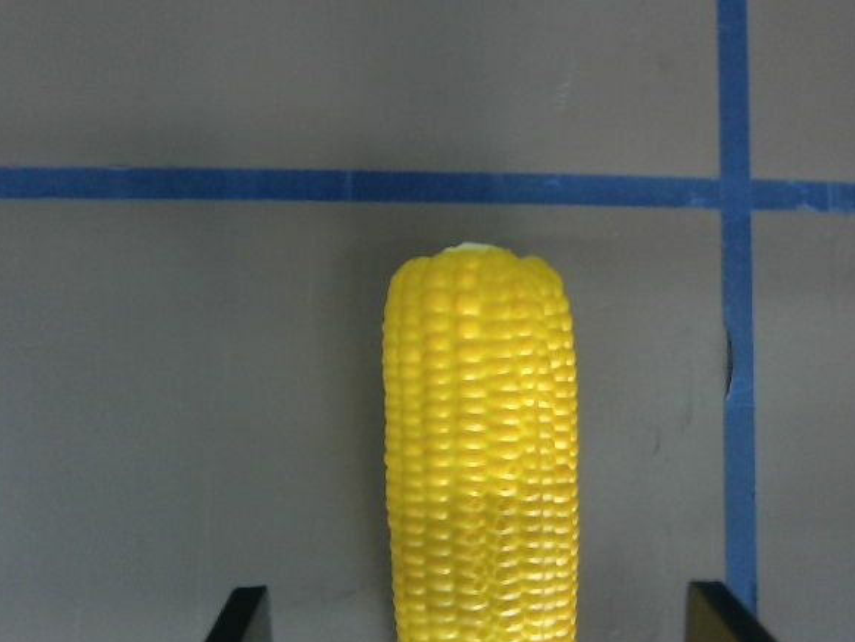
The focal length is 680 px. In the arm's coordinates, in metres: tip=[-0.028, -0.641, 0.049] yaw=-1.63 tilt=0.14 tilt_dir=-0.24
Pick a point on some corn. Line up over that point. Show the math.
Corn: pixel (479, 357)
Where the gripper would land: (471, 598)
Error right in the picture ≈ 0.003 m
Error up in the picture ≈ 0.057 m
Picture right, in the arm's axes = (cos(yaw), sin(yaw)) = (cos(-1.63), sin(-1.63)) = (-0.059, -0.998)
Picture up, in the arm's axes = (-sin(yaw), cos(yaw)) = (0.998, -0.059)
Move = error right × picture right + error up × picture up = 0.003 × (-0.059, -0.998) + 0.057 × (0.998, -0.059) = (0.057, -0.006) m
Goal = tip + move = (-0.028, -0.641) + (0.057, -0.006) = (0.029, -0.647) m
Distance to move = √(0.057² + (-0.006)²) = 0.057 m
Lined up before the move (within 0.02 m)? 0.057 ≥ 0.02, so no
